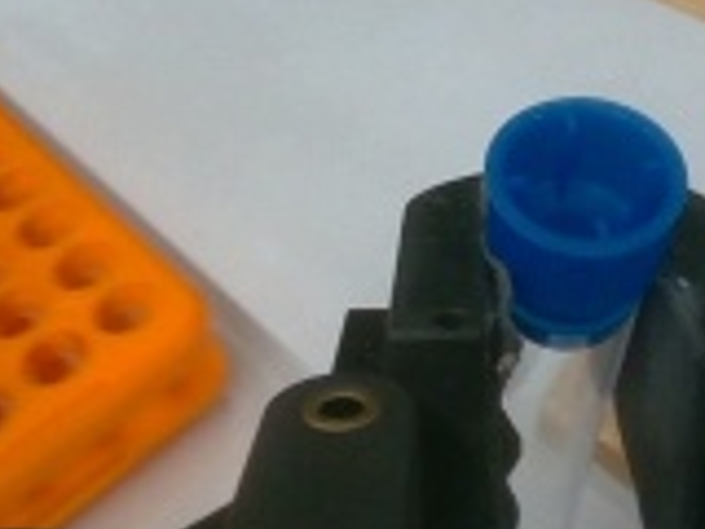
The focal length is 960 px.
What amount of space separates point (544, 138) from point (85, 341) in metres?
0.214

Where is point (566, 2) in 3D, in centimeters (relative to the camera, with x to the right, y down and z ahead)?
(9.5, -11.7, 41.3)

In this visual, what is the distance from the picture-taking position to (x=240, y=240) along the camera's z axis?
34.9cm

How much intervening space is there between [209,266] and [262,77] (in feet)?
0.341

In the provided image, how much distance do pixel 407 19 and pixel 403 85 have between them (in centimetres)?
4.6

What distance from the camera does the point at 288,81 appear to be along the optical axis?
40.4cm

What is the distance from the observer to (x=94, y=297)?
0.275m

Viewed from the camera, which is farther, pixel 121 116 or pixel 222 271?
pixel 121 116

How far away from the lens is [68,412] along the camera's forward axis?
0.832 ft

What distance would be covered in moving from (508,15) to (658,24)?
0.065m

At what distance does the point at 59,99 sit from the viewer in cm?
41.6

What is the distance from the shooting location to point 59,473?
26.5 cm

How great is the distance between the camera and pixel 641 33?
0.393m

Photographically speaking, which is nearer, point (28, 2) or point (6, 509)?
point (6, 509)

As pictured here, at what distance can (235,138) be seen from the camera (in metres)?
0.385

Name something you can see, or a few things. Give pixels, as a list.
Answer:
- blue-capped tube [561,346]

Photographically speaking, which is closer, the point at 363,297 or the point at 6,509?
the point at 6,509

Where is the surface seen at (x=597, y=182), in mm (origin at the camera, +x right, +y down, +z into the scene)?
(19, -6, 73)
